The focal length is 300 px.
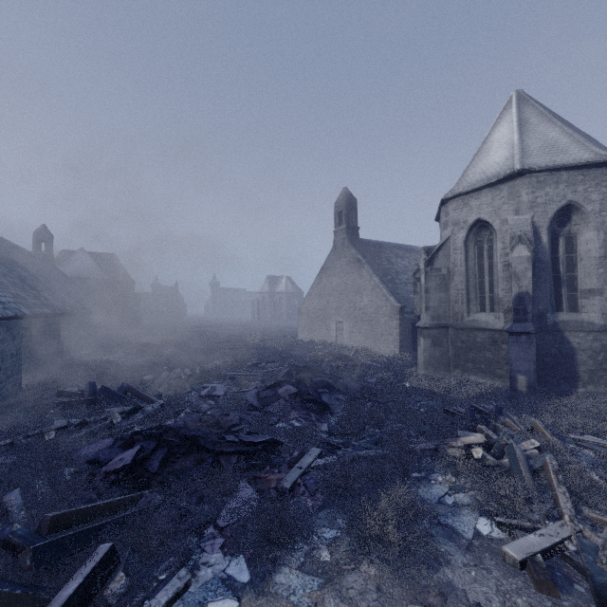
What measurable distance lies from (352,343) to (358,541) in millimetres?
19796

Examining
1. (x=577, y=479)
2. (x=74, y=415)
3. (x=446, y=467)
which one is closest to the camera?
(x=577, y=479)

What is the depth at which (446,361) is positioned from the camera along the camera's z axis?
1227cm

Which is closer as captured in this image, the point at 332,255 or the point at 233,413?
the point at 233,413

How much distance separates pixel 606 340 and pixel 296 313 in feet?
226

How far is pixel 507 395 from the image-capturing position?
9.38 m

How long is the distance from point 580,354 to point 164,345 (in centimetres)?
2298

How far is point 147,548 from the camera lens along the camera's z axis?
11.6 feet

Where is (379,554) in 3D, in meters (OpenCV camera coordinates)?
(0.91, 2.99, 3.62)

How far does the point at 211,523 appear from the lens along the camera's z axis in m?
4.19

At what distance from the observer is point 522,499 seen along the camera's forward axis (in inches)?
170

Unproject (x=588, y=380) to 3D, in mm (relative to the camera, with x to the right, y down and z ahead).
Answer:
(9090, 2465, 9680)

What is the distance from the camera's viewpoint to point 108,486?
459cm

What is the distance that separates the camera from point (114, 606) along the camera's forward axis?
2.84 m

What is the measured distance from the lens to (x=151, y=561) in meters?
3.21

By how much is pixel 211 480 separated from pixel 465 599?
3433 mm

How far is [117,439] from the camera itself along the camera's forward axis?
5809 millimetres

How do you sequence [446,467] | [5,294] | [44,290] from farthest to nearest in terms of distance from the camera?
[44,290]
[5,294]
[446,467]

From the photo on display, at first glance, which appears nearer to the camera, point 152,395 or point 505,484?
point 505,484

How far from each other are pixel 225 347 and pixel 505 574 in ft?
68.8

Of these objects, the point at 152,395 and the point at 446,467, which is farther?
the point at 152,395

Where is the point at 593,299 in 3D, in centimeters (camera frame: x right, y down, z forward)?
(932, -14, 977)

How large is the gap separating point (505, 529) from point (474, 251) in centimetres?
1029
